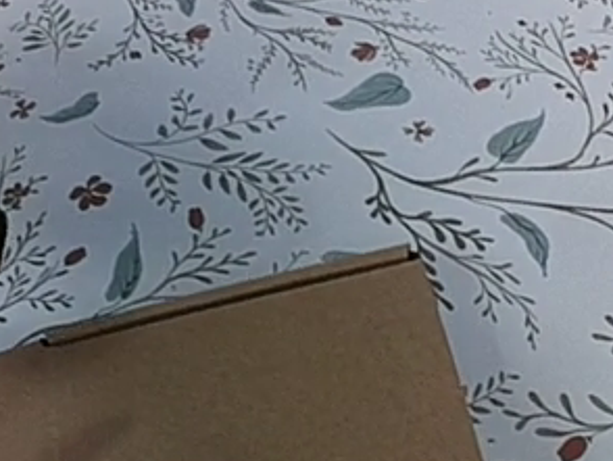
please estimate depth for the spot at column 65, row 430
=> 16.5 cm.
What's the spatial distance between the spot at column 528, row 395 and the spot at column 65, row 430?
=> Straight line: 14.4 cm.
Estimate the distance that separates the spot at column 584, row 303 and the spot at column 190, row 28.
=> They're about 21.2 cm apart.
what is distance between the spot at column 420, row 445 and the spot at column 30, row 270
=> It comes to 17.7 cm.
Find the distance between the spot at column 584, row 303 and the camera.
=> I'd estimate 23.4 cm.
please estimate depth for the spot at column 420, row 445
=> Somewhere near 15.5 cm.
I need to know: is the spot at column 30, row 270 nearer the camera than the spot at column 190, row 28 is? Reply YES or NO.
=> YES
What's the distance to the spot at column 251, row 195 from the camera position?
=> Its depth is about 27.1 cm.
